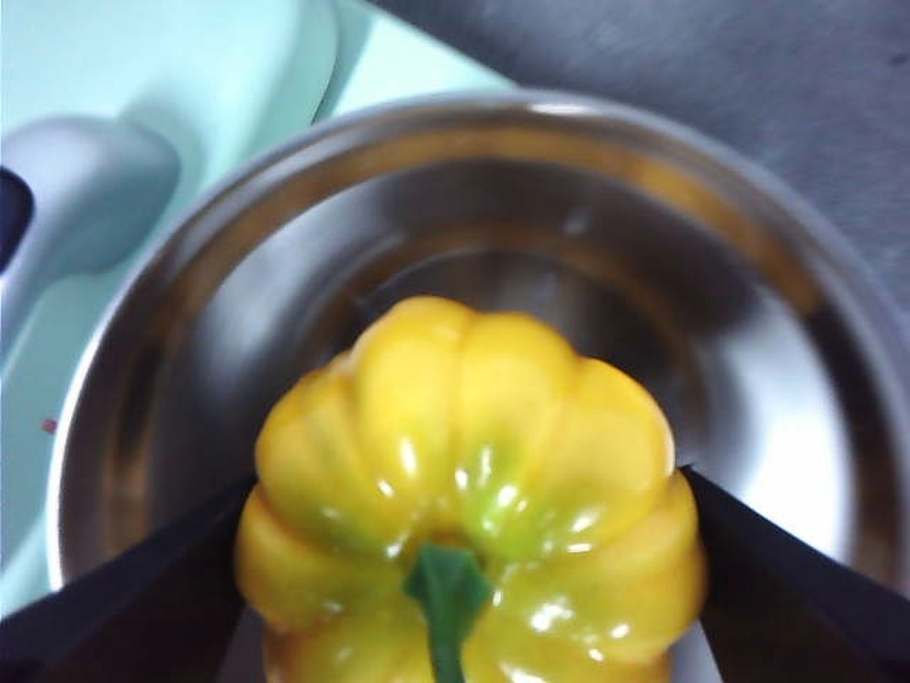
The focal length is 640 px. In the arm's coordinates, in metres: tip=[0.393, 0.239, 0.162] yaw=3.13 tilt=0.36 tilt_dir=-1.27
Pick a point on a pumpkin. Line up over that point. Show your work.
Pumpkin: pixel (469, 528)
Going straight down, the gripper lands at: (471, 493)
Gap right in the image ≈ 0.003 m
Gap up in the image ≈ 0.004 m
Image right, in the arm's axes = (cos(yaw), sin(yaw)) = (cos(3.13), sin(3.13)) = (-1.000, 0.012)
Image up, in the arm's axes = (-sin(yaw), cos(yaw)) = (-0.012, -1.000)
Move = gap right · image right + gap up · image up = 0.003 · (-1.000, 0.012) + 0.004 · (-0.012, -1.000) = (-0.003, -0.004) m
New position = tip + move = (0.393, 0.239) + (-0.003, -0.004) = (0.390, 0.235) m
Length of the move = √((-0.003)² + (-0.004)²) = 0.005 m
Lined up before the move (within 0.02 m)? 0.005 < 0.02, so yes
